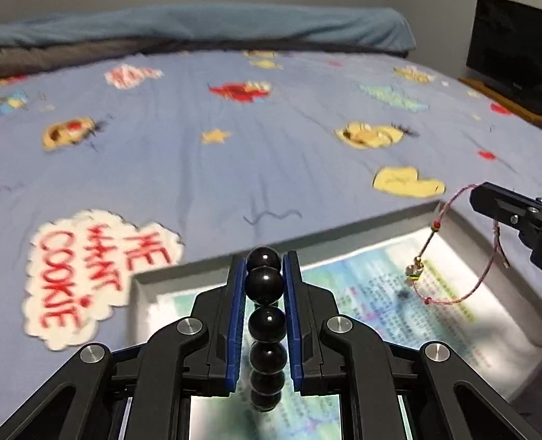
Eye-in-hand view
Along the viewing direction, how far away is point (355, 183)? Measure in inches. 14.8 in
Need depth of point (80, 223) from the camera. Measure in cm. 28.3 cm
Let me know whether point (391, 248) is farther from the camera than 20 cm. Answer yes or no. yes
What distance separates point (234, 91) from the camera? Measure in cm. 60.2 cm
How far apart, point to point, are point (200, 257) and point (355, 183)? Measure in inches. 8.2 in
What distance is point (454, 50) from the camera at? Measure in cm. 146.0 cm
